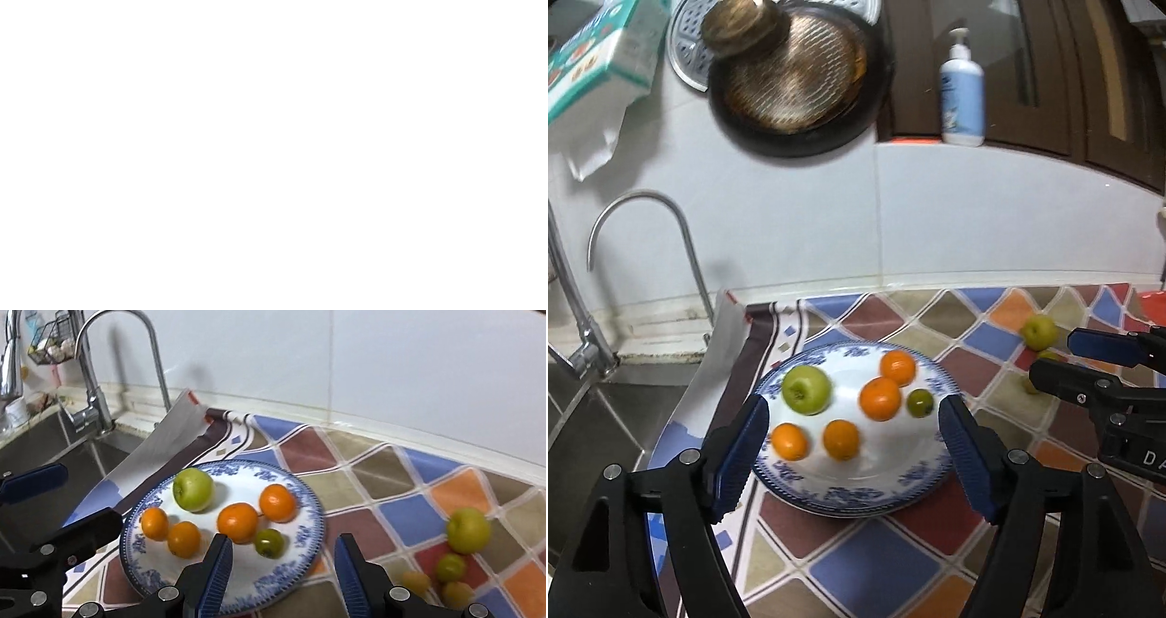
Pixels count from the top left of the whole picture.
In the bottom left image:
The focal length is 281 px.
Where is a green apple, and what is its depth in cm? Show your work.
Location: (193, 490)
Edge pixels: (191, 512), (195, 467)
Apparent span = sqrt((195 - 191)^2 + (512 - 467)^2) = 45 px
True span ≈ 4.9 cm
Distance from the camera = focal length * true span / apparent span = 281 * 4.9 / 45 = 30.6 cm
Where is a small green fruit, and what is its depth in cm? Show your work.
Location: (269, 542)
Edge pixels: (269, 528), (269, 558)
Apparent span = 558 - 528 = 30 px
True span ≈ 2.7 cm
Distance from the camera = focal length * true span / apparent span = 281 * 2.7 / 30 = 25.3 cm
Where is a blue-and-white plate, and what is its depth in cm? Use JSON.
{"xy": [306, 538], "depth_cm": 26.3}
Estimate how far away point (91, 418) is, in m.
0.502
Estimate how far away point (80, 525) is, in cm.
10.0
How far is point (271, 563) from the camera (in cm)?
24.6
